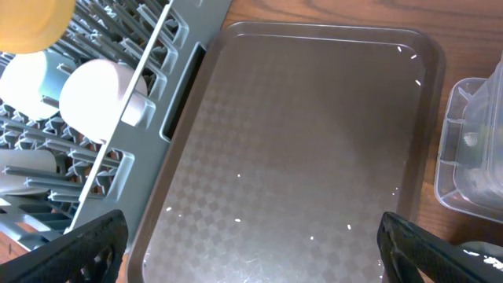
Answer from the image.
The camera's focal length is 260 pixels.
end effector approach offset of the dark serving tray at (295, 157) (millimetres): 199
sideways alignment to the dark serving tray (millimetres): right: 55
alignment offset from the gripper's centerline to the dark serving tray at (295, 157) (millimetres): right: 55, down: 75
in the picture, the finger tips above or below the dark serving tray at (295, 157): below
